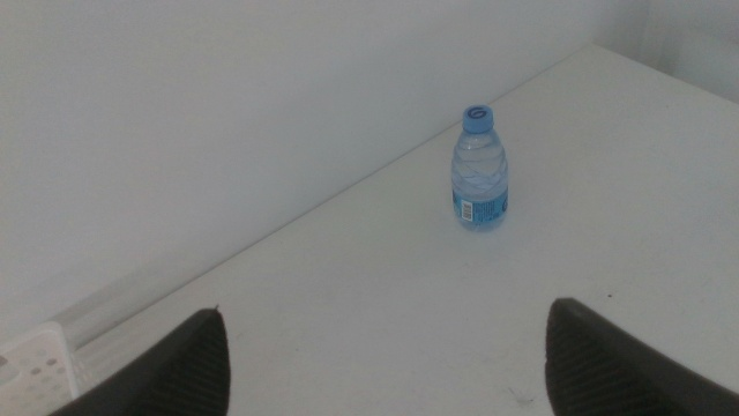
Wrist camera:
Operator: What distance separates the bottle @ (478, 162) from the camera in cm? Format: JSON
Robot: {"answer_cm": 56.5}
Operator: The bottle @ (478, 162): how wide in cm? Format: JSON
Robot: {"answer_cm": 6.3}
